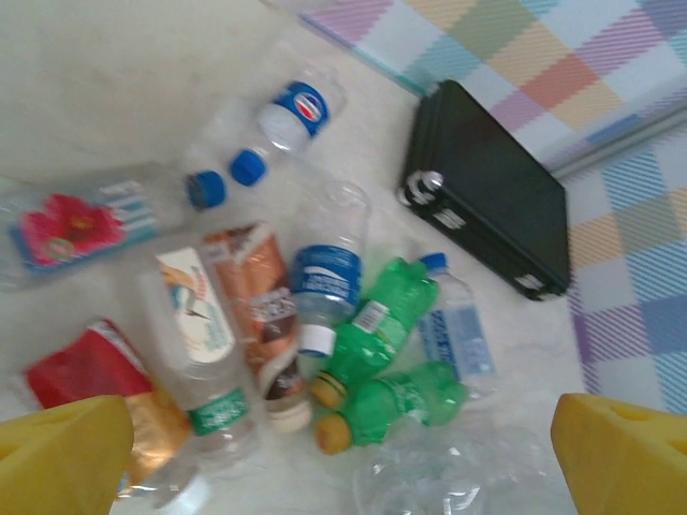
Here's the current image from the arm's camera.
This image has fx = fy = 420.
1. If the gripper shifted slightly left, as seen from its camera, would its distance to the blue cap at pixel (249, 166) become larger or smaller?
Smaller
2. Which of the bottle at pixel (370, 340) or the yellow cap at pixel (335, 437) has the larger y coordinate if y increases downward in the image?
The yellow cap
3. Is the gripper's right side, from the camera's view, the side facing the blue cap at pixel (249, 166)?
No
